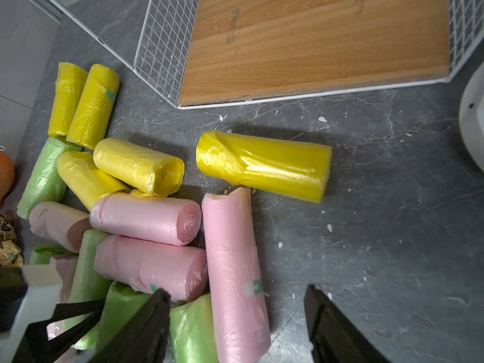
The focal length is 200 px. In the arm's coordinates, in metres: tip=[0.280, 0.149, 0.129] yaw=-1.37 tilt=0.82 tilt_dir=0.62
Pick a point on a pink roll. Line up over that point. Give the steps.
Pink roll: at (232, 251)
Spot straight below the gripper: (290, 268)
Gap right in the picture ≈ -0.044 m
Gap up in the picture ≈ 0.015 m
Picture right, in the arm's axes = (cos(yaw), sin(yaw)) = (cos(-1.37), sin(-1.37)) = (0.199, -0.980)
Picture up, in the arm's axes = (-sin(yaw), cos(yaw)) = (0.980, 0.199)
Move = gap right × picture right + gap up × picture up = -0.044 × (0.199, -0.980) + 0.015 × (0.980, 0.199) = (0.006, 0.046) m
Goal = tip + move = (0.280, 0.149) + (0.006, 0.046) = (0.286, 0.195) m
Distance to move = √(0.006² + 0.046²) = 0.046 m
Lined up before the move (within 0.02 m)? 0.046 ≥ 0.02, so no
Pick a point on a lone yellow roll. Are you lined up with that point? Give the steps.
Lone yellow roll: at (262, 165)
Spot straight below the gripper: (290, 268)
Gap right in the picture ≈ -0.011 m
Gap up in the picture ≈ 0.086 m
Picture right, in the arm's axes = (cos(yaw), sin(yaw)) = (cos(-1.37), sin(-1.37)) = (0.199, -0.980)
Picture up, in the arm's axes = (-sin(yaw), cos(yaw)) = (0.980, 0.199)
Move = gap right × picture right + gap up × picture up = -0.011 × (0.199, -0.980) + 0.086 × (0.980, 0.199) = (0.082, 0.028) m
Goal = tip + move = (0.280, 0.149) + (0.082, 0.028) = (0.362, 0.177) m
Distance to move = √(0.082² + 0.028²) = 0.087 m
Lined up (within 0.02 m)? 0.087 ≥ 0.02, so no
